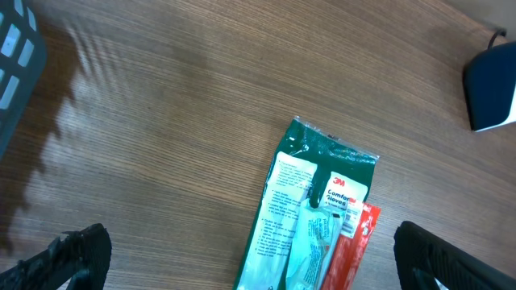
In a right-to-left scan of the image, is the long red packet at <350, 248> met before or after the midpoint?
(A) before
(B) after

(A)

Which gripper side, right or left, should face the long red packet at <350, 248> for a sideways push, as the camera sees it?
(A) right
(B) left

(A)

